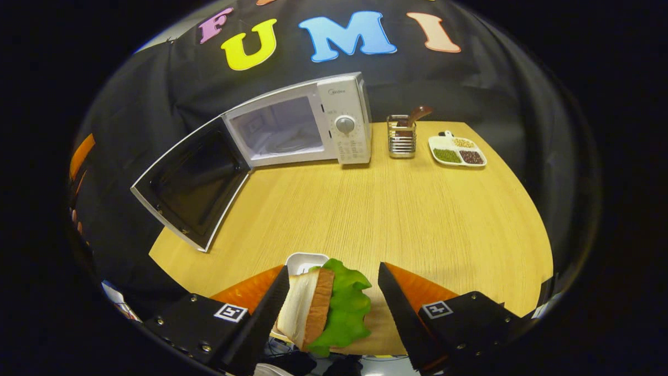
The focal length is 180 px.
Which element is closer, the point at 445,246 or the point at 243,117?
the point at 445,246

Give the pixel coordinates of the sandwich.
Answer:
(322, 309)

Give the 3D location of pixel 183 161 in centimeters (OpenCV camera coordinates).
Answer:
(-32.5, -6.8, 27.8)

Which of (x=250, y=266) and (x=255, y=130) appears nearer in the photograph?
(x=250, y=266)

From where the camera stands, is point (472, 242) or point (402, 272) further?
point (472, 242)

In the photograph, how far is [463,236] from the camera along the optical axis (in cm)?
23.6

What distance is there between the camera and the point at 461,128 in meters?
0.538

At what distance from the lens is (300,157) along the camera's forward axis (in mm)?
483

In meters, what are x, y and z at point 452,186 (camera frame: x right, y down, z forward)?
(0.262, -0.005, 0.330)

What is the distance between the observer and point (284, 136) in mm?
517

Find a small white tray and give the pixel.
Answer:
(303, 262)

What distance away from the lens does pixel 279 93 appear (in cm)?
33.1

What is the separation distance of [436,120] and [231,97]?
986 millimetres

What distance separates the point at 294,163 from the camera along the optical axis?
1.711 ft

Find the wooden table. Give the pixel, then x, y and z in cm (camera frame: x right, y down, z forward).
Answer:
[419, 212], at (16.0, 5.1, 30.0)

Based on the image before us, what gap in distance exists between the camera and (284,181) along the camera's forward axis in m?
0.461

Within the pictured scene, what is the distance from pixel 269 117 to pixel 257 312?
0.526 m

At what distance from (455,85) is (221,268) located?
40.70 inches

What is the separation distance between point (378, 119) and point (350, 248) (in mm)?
634

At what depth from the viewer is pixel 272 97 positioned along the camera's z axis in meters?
0.341
